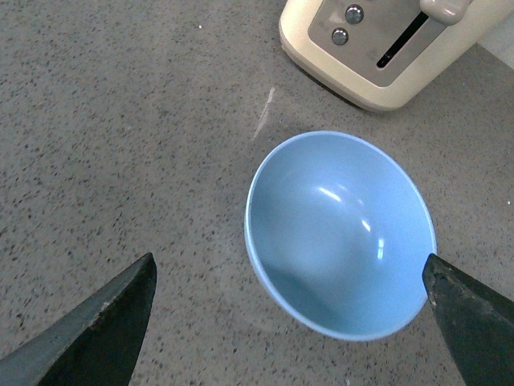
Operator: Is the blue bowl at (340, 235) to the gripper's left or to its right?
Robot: right
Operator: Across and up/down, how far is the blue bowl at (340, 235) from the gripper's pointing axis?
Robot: 5.6 cm right, 8.1 cm down
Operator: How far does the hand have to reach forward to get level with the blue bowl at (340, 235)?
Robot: 12.5 cm
